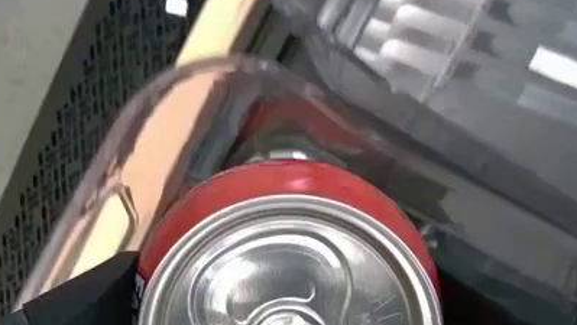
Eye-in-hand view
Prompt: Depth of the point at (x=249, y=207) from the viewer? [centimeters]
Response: 8.4 cm

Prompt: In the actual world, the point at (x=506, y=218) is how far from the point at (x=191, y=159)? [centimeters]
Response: 13.9 cm

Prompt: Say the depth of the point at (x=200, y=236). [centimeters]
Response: 8.3 cm

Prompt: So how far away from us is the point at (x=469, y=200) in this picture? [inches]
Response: 8.3 in

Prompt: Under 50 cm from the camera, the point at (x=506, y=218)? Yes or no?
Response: yes

